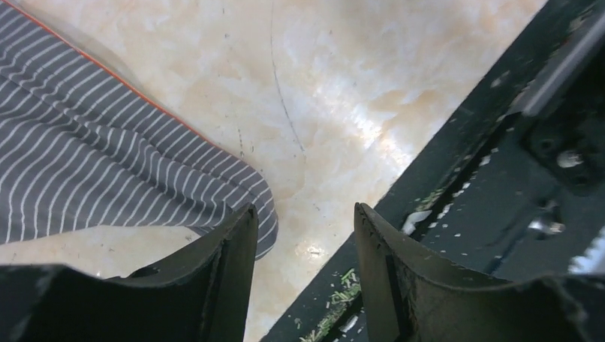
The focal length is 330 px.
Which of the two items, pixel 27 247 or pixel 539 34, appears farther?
pixel 539 34

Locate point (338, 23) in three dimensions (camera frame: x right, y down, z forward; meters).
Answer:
(0.026, -0.105, 0.229)

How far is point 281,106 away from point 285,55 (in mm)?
36

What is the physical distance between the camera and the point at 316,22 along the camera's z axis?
227 mm

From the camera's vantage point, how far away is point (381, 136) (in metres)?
0.23

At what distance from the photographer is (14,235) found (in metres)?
0.20

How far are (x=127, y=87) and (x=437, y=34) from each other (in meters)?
0.22

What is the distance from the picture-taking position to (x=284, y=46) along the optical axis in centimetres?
22.4

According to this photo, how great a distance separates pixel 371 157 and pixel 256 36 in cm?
11.6

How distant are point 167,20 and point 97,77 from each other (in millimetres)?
58

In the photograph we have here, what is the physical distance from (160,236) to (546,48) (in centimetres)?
33.9

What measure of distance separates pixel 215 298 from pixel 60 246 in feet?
0.62

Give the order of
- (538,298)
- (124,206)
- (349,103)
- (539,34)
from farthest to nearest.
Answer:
(539,34) → (349,103) → (124,206) → (538,298)

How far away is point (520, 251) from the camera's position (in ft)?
0.80

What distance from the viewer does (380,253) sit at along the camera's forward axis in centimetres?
9.6

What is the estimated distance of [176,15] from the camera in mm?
215

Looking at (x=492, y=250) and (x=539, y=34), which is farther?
(x=539, y=34)

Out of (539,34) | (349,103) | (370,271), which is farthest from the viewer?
(539,34)

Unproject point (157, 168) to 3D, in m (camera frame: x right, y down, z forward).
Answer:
(-0.090, -0.002, 0.202)

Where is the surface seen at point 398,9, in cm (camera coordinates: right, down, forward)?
(7.0, -11.8, 23.4)

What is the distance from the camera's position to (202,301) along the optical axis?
70 millimetres

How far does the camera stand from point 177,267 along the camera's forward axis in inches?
3.05

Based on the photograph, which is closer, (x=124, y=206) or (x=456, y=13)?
(x=124, y=206)
